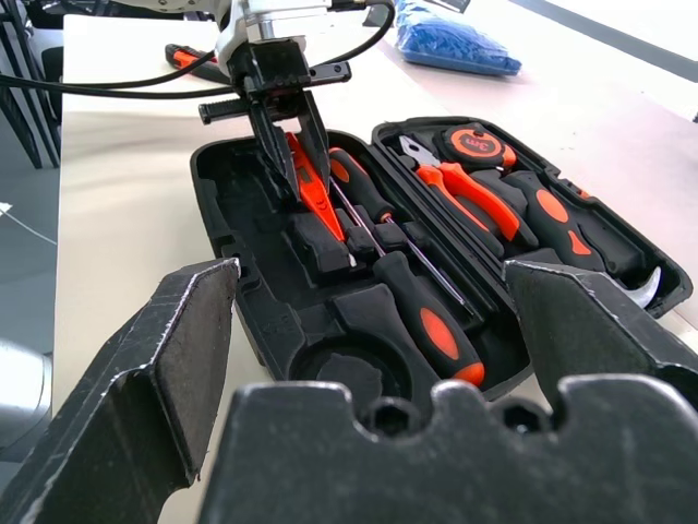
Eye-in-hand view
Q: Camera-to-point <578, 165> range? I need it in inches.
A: 17.9 in
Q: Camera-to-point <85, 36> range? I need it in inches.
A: 19.2 in
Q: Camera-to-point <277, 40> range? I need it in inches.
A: 10.1 in
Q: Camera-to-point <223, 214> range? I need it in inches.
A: 11.3 in
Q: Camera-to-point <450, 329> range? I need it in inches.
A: 8.9 in
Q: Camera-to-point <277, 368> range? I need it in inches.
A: 7.7 in
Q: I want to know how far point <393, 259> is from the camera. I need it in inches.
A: 10.1 in
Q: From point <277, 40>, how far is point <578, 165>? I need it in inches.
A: 13.9 in
